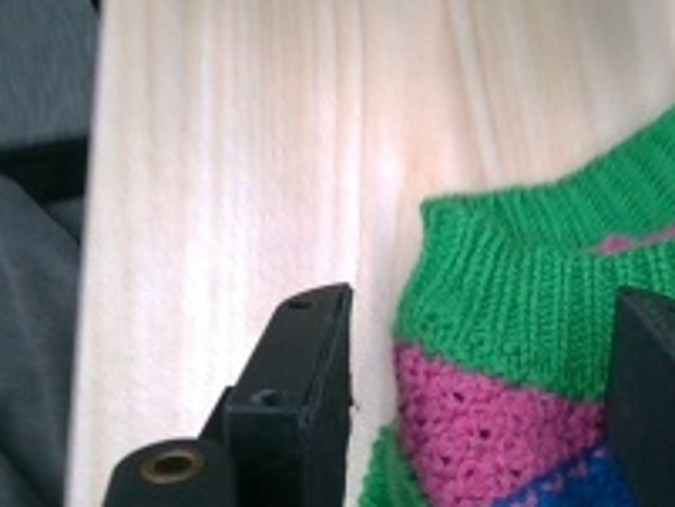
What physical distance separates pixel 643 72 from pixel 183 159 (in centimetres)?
10.1

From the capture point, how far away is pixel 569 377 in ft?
0.325

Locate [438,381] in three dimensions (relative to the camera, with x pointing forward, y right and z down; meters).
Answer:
(0.103, 0.015, 0.018)

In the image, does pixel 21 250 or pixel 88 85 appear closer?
pixel 21 250

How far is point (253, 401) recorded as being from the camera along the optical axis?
0.234ft

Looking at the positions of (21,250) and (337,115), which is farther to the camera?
(21,250)

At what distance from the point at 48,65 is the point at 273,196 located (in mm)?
932

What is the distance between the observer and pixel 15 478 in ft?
0.769

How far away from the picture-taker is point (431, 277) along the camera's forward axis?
0.386ft

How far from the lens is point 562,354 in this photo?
4.00 inches

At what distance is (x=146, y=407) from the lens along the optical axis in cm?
14.3

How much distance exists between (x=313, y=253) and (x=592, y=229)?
0.056 m

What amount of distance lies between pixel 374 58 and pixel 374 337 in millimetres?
65

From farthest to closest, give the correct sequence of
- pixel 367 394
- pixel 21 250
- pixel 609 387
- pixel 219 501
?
1. pixel 21 250
2. pixel 367 394
3. pixel 609 387
4. pixel 219 501

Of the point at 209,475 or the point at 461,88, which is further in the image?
the point at 461,88

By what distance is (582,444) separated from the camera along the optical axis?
0.094 meters

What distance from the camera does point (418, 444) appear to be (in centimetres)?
10.0

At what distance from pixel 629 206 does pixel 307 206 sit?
6.5 cm

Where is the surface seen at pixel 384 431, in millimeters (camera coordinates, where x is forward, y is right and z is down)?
(118, 8, 29)

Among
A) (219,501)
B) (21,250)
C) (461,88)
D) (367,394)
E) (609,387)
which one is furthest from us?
(21,250)

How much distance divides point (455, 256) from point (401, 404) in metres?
0.026

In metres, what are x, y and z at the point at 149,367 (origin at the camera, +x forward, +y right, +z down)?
(0.146, -0.036, 0.023)

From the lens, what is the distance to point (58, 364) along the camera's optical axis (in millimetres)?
253
